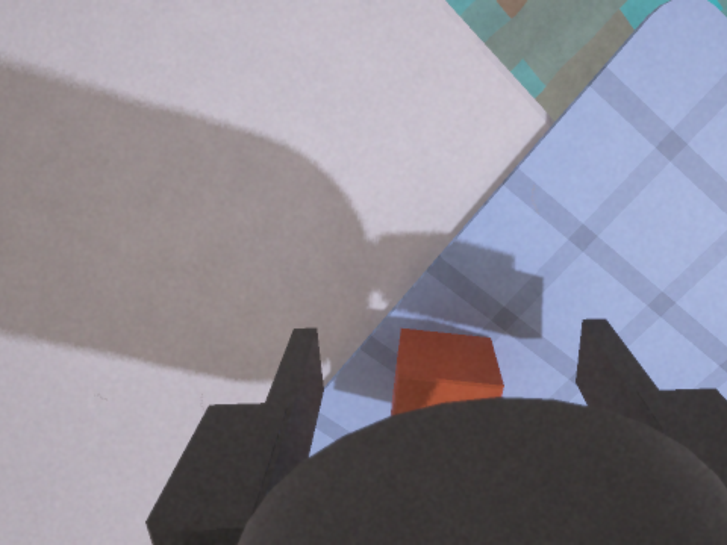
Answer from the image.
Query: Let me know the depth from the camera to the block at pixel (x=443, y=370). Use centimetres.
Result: 13.9
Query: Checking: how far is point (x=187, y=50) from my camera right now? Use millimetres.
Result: 141
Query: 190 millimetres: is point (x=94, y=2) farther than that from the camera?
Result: no
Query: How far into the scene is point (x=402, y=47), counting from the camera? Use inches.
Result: 5.3
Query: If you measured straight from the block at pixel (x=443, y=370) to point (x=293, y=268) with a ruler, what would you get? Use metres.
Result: 0.054
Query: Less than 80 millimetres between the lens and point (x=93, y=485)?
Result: no
